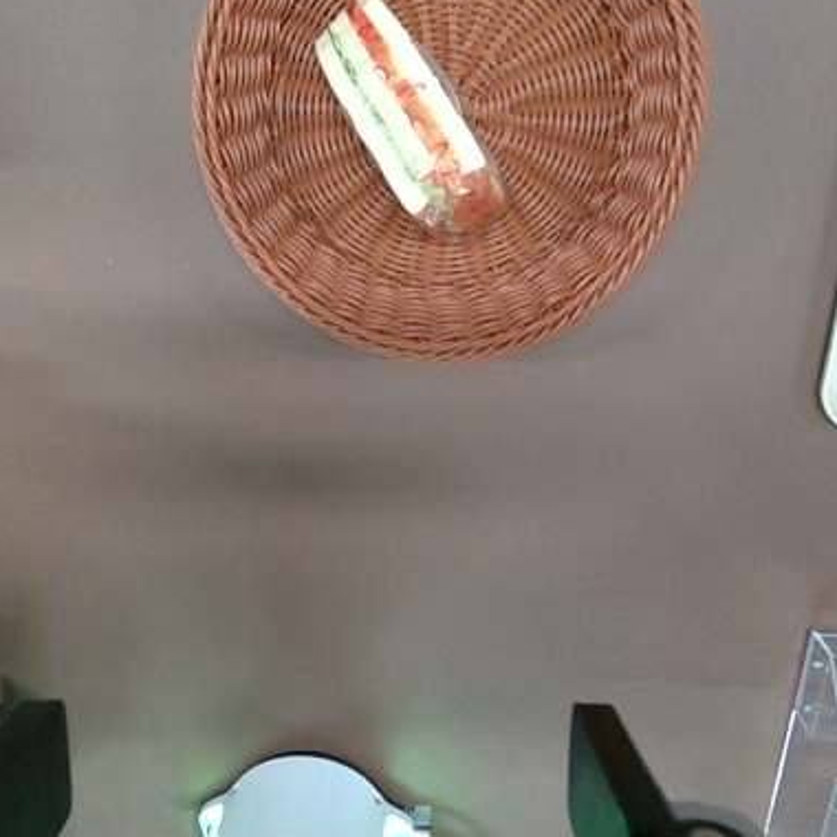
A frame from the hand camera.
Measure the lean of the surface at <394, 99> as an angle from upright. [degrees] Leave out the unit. 47
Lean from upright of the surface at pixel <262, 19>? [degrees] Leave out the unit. 29
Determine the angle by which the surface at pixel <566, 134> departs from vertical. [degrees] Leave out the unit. 88
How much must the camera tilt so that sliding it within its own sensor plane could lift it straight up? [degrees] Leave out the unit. 70
